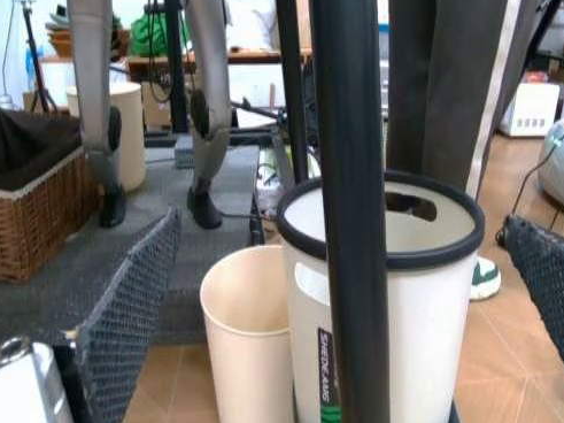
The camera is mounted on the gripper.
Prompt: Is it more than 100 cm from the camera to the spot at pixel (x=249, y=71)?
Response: Yes.

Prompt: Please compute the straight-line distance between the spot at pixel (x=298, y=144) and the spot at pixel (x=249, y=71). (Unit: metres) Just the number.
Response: 1.402

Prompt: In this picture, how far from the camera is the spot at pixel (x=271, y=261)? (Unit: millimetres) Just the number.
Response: 728

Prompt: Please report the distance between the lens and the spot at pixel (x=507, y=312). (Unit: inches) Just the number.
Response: 38.7

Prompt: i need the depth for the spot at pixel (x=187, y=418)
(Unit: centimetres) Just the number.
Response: 75.0

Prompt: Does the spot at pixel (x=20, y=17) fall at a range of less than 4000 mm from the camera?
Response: Yes.

